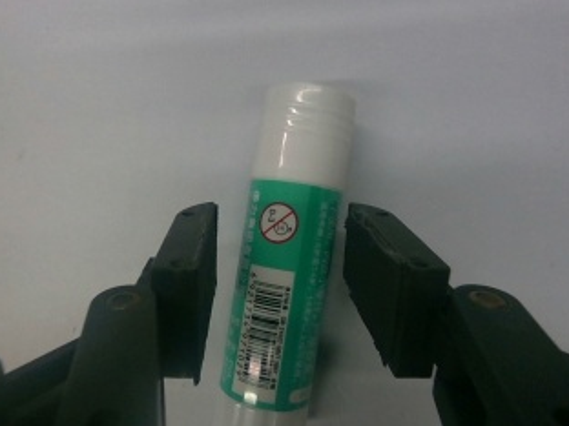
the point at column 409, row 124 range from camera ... 12.0 centimeters
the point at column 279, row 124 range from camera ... 10.1 centimeters
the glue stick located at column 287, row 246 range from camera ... 9.8 centimeters
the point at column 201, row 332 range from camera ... 7.4 centimeters
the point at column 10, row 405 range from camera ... 5.3 centimeters
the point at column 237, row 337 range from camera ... 10.1 centimeters
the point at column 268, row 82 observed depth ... 12.4 centimeters
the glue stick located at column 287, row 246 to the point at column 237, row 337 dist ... 2.7 centimeters
